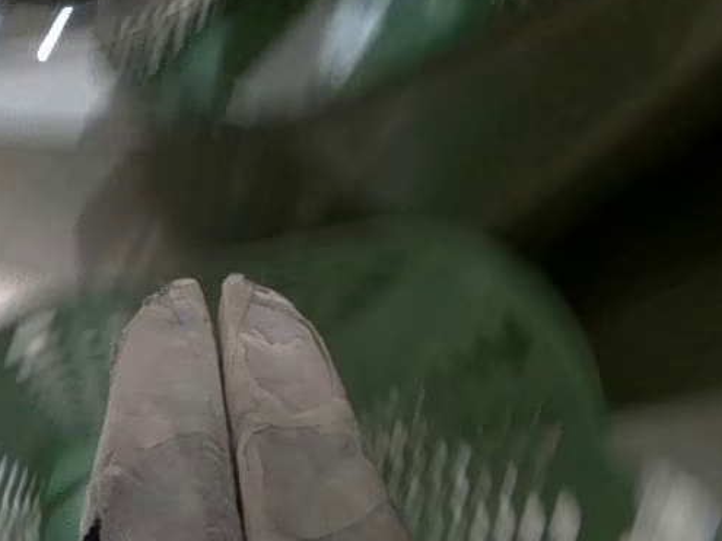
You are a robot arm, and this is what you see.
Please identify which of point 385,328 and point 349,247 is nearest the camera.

point 349,247

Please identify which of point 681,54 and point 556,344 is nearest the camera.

point 681,54

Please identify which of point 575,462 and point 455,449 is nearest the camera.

point 575,462

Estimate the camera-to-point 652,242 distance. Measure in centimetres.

38.7 cm

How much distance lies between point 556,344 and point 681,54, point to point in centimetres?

18.4 cm

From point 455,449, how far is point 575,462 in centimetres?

8.6 cm

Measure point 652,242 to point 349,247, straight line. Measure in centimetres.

11.3 cm

